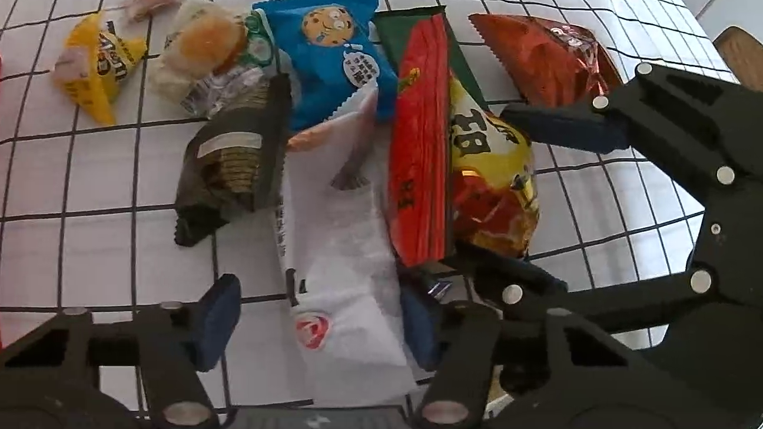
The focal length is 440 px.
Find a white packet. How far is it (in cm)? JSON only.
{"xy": [336, 252], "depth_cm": 14.4}
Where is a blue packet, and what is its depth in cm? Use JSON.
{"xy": [319, 32], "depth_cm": 20.4}
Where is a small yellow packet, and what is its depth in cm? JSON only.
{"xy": [93, 63], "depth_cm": 18.9}
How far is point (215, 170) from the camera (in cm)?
15.7
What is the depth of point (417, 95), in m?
0.15
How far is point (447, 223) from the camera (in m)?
0.12
